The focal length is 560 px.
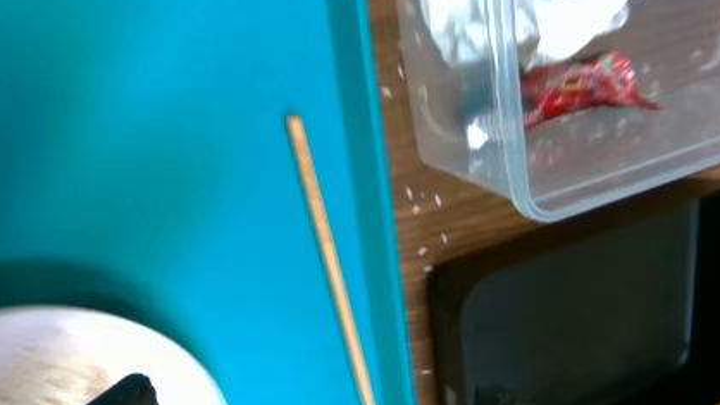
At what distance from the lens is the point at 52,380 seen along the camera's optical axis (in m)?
0.254

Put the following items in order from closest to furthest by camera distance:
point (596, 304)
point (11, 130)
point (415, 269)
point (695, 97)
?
point (11, 130) → point (415, 269) → point (695, 97) → point (596, 304)

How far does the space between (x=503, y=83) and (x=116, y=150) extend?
6.90 inches

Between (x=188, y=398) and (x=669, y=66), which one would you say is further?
(x=669, y=66)

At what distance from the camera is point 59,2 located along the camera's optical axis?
0.759 ft

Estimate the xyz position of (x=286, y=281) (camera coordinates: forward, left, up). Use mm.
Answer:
(309, 41, -44)

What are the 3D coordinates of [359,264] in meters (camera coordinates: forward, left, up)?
(0.329, 0.001, -0.036)

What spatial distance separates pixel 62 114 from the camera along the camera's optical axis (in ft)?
0.791

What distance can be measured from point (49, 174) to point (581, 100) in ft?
0.979

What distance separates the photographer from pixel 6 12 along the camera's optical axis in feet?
0.731

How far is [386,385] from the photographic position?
1.157ft

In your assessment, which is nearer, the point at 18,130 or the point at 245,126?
the point at 18,130

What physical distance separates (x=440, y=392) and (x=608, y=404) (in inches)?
6.69

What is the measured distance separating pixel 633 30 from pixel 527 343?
22.4cm

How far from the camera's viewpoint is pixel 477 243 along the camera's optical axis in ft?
1.212

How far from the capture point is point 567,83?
327mm

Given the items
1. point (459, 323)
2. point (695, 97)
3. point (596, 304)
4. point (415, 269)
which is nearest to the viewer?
point (459, 323)

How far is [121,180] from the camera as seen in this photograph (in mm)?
259

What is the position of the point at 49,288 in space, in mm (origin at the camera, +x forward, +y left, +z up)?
(253, 147, -41)

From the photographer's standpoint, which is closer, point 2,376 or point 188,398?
point 2,376

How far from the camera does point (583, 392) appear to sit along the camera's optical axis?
442 mm

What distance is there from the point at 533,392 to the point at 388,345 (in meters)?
0.141
